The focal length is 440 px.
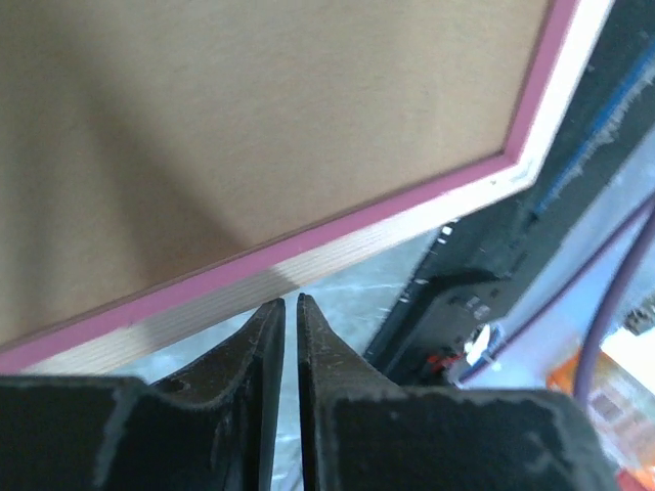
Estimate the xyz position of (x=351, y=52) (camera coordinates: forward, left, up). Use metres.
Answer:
(0.104, -0.006, 0.045)

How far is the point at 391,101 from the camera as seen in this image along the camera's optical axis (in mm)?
120

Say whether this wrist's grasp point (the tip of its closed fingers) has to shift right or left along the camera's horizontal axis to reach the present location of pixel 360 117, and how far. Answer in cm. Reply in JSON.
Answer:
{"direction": "right", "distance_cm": 2.2}

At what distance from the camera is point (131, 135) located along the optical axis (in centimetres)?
8.9

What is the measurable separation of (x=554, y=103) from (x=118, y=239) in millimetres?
152

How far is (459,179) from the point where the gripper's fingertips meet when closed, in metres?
0.073

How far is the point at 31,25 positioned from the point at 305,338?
3.07 inches

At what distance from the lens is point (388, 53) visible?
0.110 m

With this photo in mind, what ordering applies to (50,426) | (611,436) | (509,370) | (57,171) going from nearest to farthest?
1. (50,426)
2. (57,171)
3. (509,370)
4. (611,436)

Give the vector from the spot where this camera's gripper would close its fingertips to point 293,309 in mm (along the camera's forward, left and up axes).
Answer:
(31, 1, -8)

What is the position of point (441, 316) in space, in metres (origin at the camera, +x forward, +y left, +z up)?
(0.241, -0.061, -0.038)

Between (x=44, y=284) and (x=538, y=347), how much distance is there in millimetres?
431

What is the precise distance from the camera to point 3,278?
0.318 ft

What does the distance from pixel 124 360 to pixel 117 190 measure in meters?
0.067

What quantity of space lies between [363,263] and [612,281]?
164 mm

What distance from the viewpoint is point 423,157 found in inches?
5.62

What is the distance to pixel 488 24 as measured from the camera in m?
0.124

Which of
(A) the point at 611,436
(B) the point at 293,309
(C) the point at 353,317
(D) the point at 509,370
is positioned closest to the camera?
(B) the point at 293,309

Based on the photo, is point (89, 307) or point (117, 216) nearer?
point (117, 216)

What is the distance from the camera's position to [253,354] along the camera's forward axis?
9.0cm

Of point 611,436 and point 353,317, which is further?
point 611,436

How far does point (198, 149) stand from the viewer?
99 millimetres

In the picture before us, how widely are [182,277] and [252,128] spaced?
4.8cm

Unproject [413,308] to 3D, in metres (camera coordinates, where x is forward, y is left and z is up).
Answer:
(0.238, -0.046, -0.034)

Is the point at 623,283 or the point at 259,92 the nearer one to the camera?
the point at 259,92

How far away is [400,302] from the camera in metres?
0.227

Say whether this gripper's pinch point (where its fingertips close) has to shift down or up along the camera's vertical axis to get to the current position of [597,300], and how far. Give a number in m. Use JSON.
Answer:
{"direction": "down", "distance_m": 0.033}
